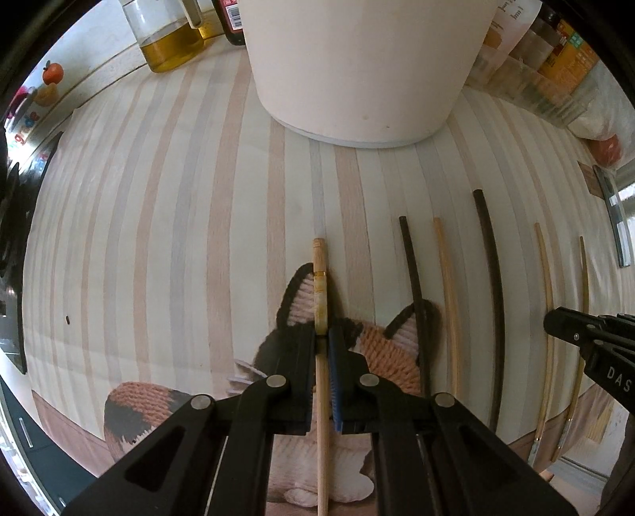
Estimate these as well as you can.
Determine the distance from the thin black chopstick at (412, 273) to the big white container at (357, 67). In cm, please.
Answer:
11.3 centimeters
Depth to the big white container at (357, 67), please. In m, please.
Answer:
0.077 meters
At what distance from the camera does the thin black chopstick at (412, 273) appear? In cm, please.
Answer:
13.3 centimeters
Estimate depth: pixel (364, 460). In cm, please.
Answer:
11.8 centimeters
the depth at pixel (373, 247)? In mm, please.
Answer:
137 millimeters
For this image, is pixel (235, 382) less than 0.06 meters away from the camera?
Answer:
nope
